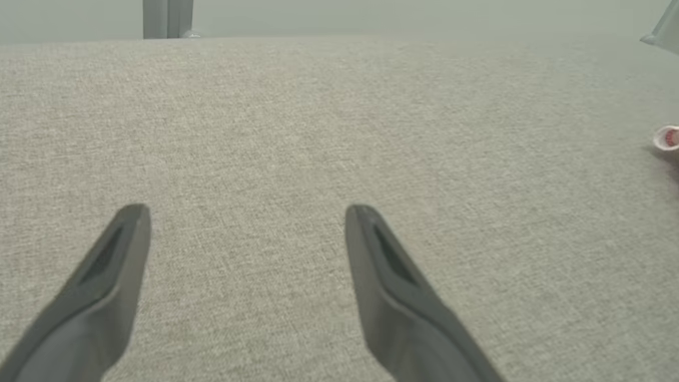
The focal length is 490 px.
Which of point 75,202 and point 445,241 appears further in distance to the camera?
point 445,241

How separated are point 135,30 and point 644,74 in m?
0.546

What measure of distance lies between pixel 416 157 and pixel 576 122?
0.143 meters

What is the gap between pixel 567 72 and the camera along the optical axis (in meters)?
0.437

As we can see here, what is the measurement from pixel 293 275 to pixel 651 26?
47.41 inches

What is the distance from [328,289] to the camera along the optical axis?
17.7 cm

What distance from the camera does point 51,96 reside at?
0.752ft

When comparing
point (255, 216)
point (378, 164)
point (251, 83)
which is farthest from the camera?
point (251, 83)

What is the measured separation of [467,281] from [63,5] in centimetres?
56.2

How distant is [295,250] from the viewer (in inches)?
7.35

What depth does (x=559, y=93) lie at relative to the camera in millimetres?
385

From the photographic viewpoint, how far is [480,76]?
379 mm

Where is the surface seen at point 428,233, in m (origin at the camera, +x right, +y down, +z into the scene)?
(0.036, 0.017, 0.215)

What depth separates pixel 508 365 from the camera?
17.6 centimetres

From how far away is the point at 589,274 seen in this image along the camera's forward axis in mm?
223

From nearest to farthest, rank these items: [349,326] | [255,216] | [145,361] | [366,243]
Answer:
[366,243], [145,361], [349,326], [255,216]

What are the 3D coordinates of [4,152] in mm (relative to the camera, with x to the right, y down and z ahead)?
(-143, -17, 186)

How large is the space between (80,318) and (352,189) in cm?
16.4

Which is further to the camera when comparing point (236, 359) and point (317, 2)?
point (317, 2)

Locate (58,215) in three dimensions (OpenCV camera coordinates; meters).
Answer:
(-0.105, 0.009, 0.167)

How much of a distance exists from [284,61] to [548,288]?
8.31 inches

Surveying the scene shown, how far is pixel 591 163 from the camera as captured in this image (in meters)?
0.304

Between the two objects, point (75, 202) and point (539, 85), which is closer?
point (75, 202)
